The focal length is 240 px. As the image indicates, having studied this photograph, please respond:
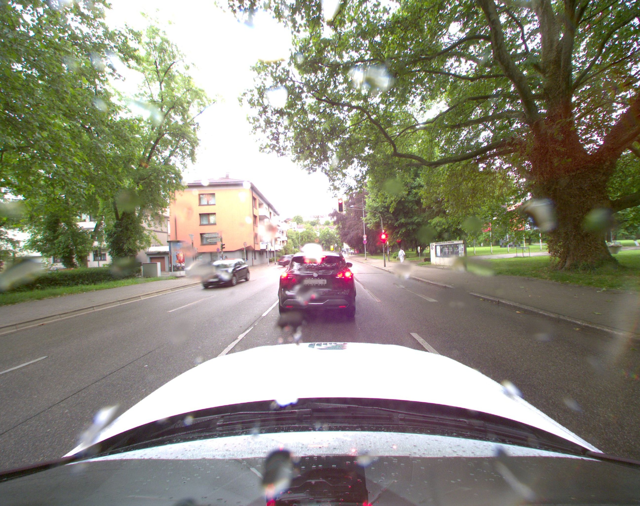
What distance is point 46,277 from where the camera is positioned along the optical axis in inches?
491

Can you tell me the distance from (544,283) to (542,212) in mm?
2633

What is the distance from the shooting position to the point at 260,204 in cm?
4381

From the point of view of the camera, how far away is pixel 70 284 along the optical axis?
44.8ft

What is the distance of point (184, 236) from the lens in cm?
3363

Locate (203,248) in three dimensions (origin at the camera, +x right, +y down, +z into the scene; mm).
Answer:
(-17032, -373, 33664)

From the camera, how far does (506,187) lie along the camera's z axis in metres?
20.1

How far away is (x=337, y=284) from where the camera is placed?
5.21 m

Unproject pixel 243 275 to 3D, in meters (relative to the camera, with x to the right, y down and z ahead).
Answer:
(-4.81, 1.41, 14.21)

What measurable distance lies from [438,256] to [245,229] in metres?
25.4

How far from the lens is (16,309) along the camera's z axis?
778 cm

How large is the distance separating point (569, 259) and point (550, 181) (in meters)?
3.38

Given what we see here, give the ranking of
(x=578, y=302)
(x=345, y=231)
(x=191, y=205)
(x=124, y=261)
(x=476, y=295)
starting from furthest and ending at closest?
(x=345, y=231) > (x=191, y=205) > (x=124, y=261) > (x=476, y=295) > (x=578, y=302)

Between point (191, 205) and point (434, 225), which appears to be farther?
point (191, 205)

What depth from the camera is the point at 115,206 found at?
1617cm

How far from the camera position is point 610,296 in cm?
607

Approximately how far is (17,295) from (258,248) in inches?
1144

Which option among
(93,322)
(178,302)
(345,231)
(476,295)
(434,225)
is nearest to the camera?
(93,322)

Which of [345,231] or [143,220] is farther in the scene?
[345,231]

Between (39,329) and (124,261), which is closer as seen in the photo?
(39,329)

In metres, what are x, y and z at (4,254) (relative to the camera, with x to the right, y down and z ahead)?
(-29.30, 0.23, 21.94)

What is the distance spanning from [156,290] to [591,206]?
730 inches

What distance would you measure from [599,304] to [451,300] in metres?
3.08
